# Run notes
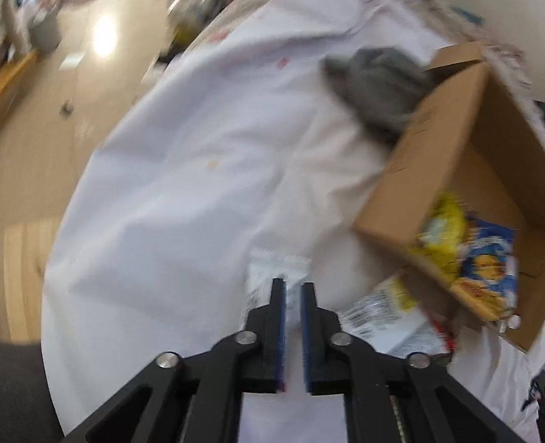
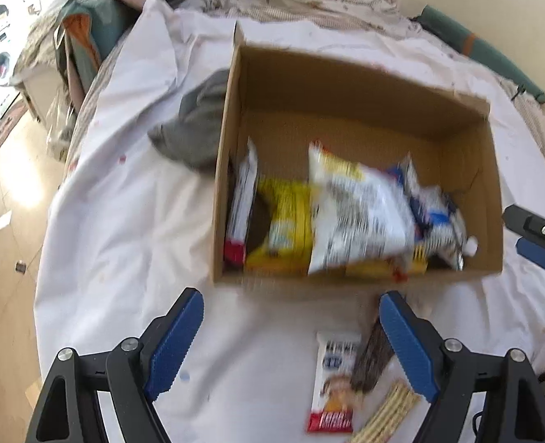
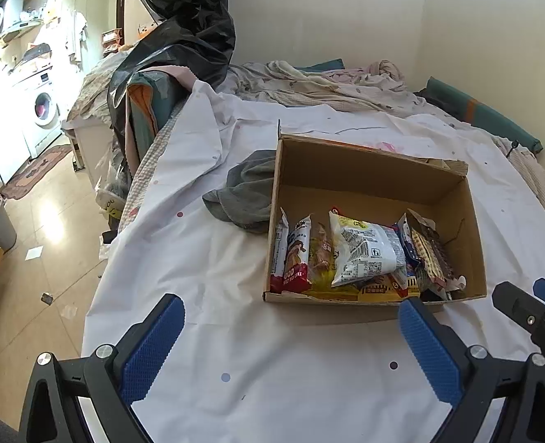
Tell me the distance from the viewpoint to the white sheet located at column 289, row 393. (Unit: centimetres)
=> 22
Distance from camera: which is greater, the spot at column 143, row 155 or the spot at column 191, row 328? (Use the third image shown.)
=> spot at column 143, row 155
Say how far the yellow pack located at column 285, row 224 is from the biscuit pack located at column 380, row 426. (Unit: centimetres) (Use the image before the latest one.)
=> 21
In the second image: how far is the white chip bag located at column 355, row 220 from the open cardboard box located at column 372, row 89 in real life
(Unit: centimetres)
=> 14
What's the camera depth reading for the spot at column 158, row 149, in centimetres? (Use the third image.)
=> 49
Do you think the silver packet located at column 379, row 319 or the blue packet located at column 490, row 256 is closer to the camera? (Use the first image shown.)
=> silver packet
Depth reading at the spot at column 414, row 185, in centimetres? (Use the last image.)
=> 34
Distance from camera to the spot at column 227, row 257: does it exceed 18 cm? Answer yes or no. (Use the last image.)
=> Yes
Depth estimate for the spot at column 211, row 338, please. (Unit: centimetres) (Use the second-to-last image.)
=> 20
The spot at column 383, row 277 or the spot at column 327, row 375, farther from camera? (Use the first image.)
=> spot at column 383, row 277
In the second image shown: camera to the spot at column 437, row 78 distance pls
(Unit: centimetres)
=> 52
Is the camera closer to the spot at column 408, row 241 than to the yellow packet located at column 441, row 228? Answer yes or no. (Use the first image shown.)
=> Yes
